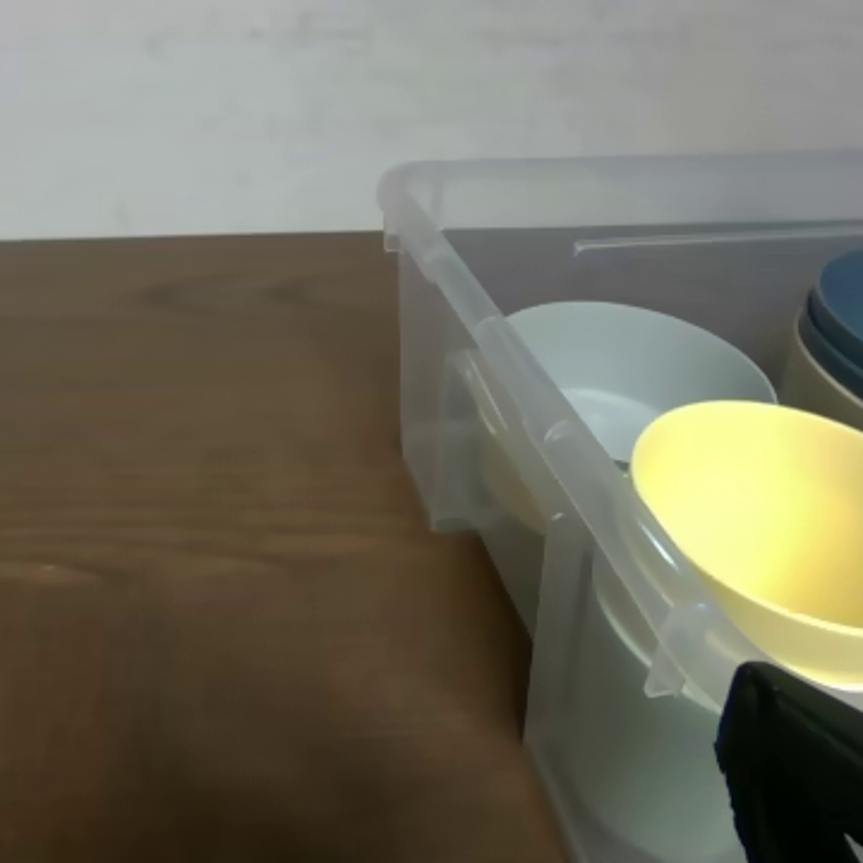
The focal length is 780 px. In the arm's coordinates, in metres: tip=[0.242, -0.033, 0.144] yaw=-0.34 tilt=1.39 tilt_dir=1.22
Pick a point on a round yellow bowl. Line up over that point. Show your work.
Round yellow bowl: at (833, 540)
Spot straight below the gripper: below the picture
Gap right in the picture ≈ 0.132 m
Gap up in the picture ≈ 0.088 m
Picture right, in the arm's axes = (cos(yaw), sin(yaw)) = (cos(-0.34), sin(-0.34)) = (0.943, -0.333)
Picture up, in the arm's axes = (-sin(yaw), cos(yaw)) = (0.333, 0.943)
Move = gap right × picture right + gap up × picture up = 0.132 × (0.943, -0.333) + 0.088 × (0.333, 0.943) = (0.154, 0.039) m
Target = tip + move = (0.242, -0.033) + (0.154, 0.039) = (0.396, 0.006) m
Length of the move = √(0.154² + 0.039²) = 0.159 m
Already lined up (within 0.02 m)? 0.159 ≥ 0.02, so no
